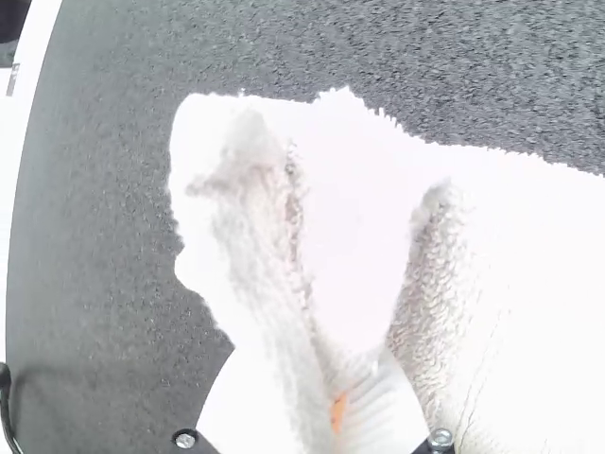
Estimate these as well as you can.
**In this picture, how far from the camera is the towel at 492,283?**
Roughly 141 mm from the viewpoint.

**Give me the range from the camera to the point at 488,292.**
About 141 mm from the camera.

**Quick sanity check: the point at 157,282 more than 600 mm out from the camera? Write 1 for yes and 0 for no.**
0

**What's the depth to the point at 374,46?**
Around 190 mm.

